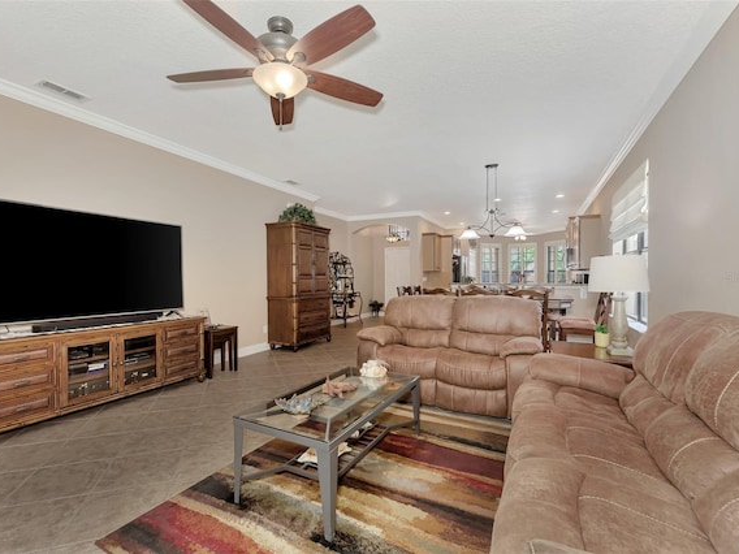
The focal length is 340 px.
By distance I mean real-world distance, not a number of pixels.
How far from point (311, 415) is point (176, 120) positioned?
3223 mm

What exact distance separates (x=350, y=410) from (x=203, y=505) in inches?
35.4

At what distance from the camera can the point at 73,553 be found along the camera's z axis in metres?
1.44

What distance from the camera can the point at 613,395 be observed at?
6.60ft

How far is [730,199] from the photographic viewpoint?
6.48ft

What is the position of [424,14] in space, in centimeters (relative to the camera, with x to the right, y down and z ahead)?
(32, -155, 204)

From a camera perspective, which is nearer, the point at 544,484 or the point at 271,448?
the point at 544,484

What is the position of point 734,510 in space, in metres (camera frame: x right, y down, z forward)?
(0.92, 0.59, 0.90)

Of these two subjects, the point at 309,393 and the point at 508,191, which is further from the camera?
the point at 508,191

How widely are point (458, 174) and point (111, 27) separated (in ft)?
14.4

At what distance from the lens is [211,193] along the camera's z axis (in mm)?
4561

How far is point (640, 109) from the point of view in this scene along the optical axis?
3.24 meters

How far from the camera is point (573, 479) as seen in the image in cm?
115

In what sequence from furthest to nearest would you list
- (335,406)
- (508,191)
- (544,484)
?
(508,191) > (335,406) > (544,484)

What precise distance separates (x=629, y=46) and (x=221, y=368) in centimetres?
496

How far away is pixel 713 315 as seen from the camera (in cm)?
158

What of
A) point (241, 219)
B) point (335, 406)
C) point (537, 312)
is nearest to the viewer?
point (335, 406)

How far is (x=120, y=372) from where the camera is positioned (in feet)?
10.2

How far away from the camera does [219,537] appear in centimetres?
154

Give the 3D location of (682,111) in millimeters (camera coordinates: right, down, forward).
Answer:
(2272, -1209, 2591)

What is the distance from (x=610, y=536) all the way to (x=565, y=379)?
136cm

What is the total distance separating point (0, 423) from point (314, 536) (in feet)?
8.30

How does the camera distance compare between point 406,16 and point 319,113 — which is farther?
point 319,113
